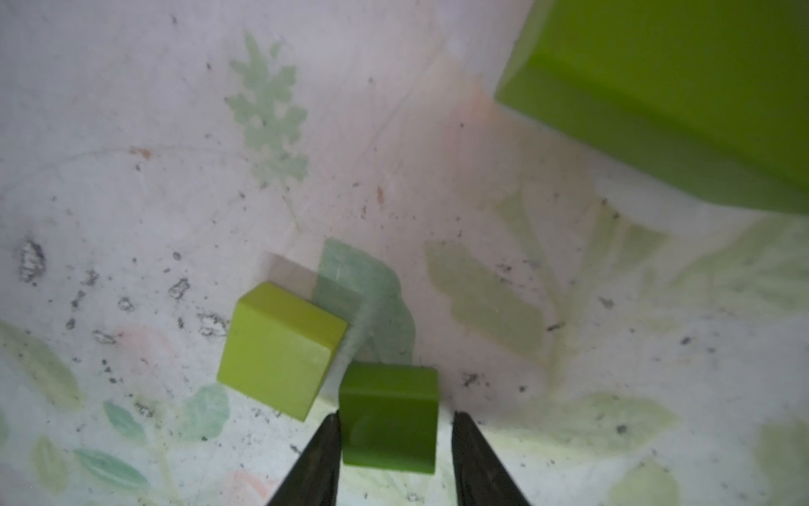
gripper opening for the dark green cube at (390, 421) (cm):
3.0
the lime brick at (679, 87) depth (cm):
4.2
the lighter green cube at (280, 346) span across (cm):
3.0
